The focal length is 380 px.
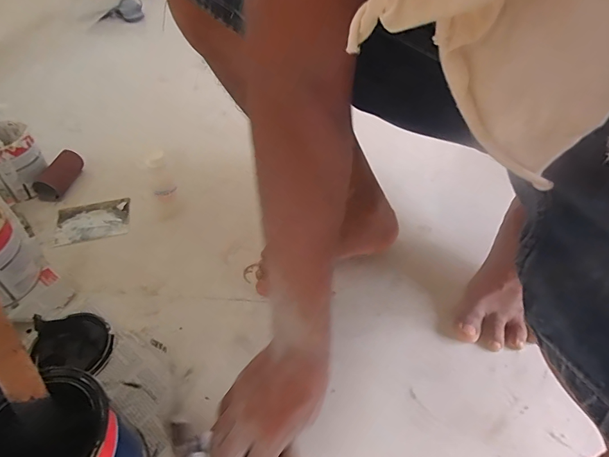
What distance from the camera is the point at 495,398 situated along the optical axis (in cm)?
44.1

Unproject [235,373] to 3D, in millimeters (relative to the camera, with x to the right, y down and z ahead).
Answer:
(-83, 171, 440)

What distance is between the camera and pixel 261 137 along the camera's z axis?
298 millimetres

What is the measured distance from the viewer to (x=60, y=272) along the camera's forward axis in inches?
20.71

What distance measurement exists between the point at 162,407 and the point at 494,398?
0.37 meters

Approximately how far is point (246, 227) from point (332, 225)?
0.992 ft

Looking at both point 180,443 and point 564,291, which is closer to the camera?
point 564,291

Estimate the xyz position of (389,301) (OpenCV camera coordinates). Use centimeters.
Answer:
(11.4, 10.0, 52.6)

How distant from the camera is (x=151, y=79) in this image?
3.352 feet

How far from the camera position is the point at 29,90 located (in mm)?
1024

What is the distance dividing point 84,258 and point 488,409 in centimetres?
56.9

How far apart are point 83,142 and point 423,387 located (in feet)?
2.53

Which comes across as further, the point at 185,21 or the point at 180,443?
the point at 185,21

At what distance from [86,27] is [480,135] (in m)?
1.53

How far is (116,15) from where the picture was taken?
134.6 cm

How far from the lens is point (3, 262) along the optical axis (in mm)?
456

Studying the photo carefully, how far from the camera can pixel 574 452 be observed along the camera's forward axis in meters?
0.40

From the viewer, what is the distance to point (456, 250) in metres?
0.69

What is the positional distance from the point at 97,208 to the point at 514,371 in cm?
65.8

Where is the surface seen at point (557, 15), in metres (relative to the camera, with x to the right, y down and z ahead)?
(0.095, -0.080, 0.150)

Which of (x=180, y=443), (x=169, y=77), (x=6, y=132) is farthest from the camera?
(x=169, y=77)

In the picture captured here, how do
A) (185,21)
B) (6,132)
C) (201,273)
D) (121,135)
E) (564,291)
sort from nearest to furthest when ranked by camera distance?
1. (564,291)
2. (185,21)
3. (201,273)
4. (6,132)
5. (121,135)

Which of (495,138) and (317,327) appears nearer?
(495,138)
